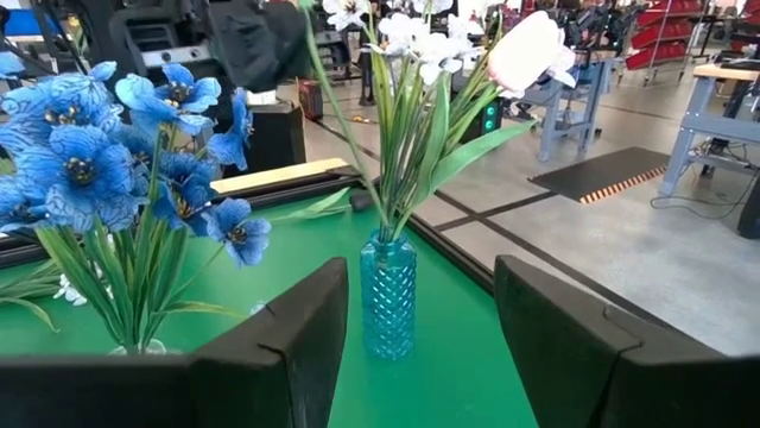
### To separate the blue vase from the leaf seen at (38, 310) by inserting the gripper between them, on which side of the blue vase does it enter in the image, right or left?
left

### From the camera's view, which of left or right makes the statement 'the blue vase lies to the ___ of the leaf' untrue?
left

